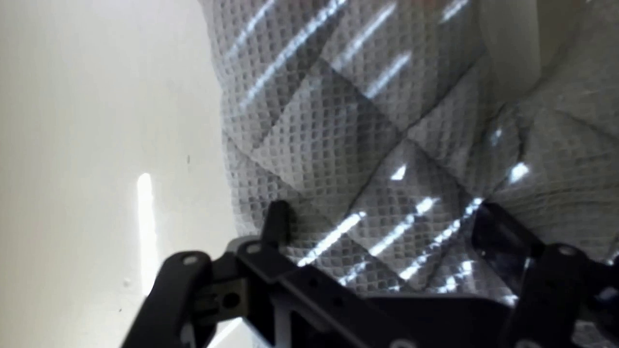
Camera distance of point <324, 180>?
Estimated at 148 mm.
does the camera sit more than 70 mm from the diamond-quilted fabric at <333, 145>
Yes
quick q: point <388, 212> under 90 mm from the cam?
No
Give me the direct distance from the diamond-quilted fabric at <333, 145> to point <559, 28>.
Just about 124 mm.
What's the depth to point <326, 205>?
About 152 mm.
